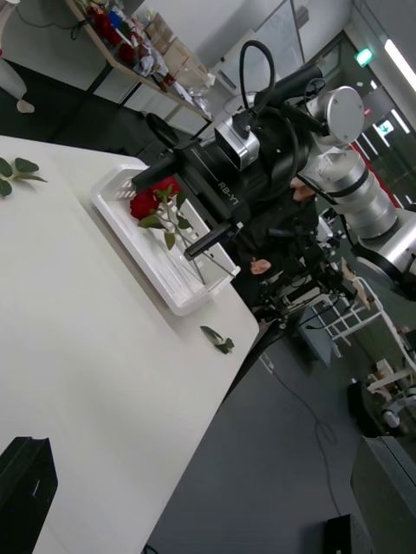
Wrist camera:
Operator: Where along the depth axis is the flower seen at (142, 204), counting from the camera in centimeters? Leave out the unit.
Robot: 88.2
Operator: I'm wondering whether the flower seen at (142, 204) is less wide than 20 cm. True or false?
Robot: true
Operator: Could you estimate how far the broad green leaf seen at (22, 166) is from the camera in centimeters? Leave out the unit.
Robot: 67.1
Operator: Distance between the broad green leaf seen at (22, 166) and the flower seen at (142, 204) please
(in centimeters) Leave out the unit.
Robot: 29.3
